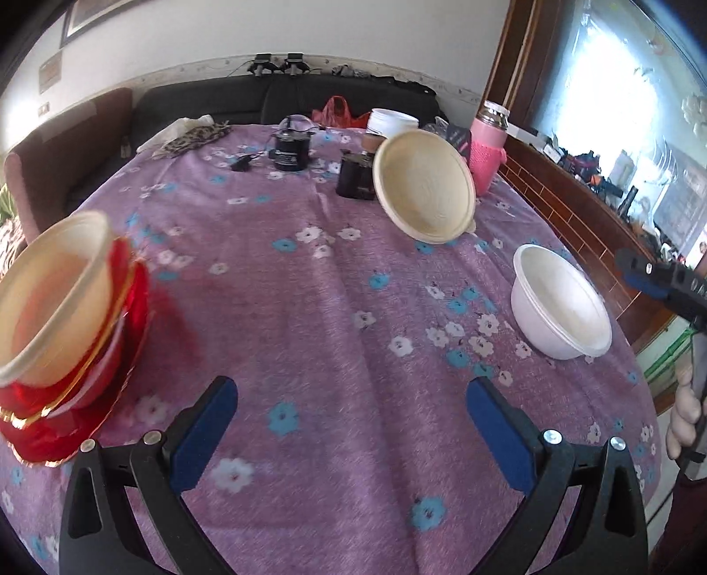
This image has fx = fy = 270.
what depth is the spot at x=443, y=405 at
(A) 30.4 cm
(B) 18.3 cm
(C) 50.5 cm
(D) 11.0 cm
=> (B) 18.3 cm
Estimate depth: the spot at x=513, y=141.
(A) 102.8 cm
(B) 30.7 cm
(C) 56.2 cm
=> (A) 102.8 cm
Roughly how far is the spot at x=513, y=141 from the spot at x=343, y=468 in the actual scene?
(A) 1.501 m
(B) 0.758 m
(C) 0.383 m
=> (A) 1.501 m
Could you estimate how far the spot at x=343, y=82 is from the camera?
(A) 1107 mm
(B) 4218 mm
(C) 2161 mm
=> (A) 1107 mm
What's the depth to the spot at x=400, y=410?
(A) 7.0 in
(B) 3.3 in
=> (A) 7.0 in
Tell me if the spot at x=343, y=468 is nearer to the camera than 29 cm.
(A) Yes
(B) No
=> (A) Yes
